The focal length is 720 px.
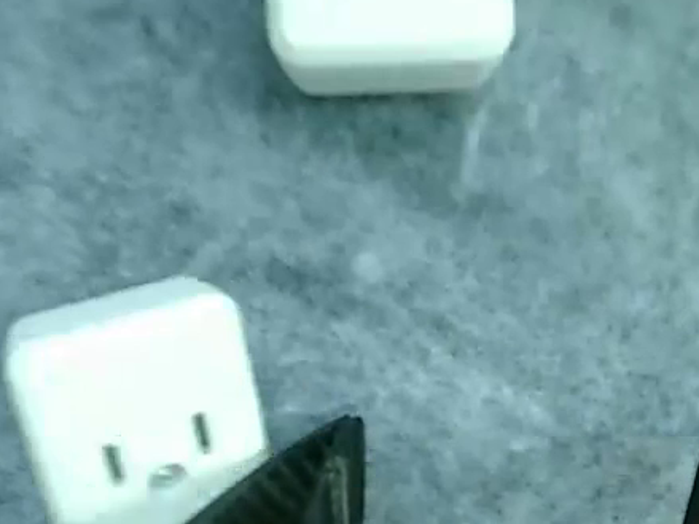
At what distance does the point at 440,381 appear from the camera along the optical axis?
125mm

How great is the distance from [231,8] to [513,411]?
8.2 cm

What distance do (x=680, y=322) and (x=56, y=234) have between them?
0.353 ft

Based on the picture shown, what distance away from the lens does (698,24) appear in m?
0.112

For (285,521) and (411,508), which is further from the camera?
(411,508)

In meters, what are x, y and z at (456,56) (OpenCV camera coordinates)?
(0.014, -0.027, 0.094)

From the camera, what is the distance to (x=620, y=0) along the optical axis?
0.371 ft

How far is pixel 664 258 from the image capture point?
0.118 m

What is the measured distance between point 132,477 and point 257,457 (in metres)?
0.018

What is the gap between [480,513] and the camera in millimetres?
128

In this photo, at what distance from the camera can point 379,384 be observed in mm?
126

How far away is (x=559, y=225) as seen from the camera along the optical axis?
0.119 meters

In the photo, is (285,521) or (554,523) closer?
(285,521)

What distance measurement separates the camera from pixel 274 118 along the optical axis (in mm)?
121

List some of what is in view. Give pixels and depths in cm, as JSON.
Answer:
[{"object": "white outlet socket", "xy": [129, 405], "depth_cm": 10.8}]

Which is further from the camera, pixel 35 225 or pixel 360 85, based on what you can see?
pixel 35 225

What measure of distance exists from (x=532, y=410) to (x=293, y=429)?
4.3 centimetres

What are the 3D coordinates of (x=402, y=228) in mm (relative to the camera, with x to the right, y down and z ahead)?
(9, -6, 122)
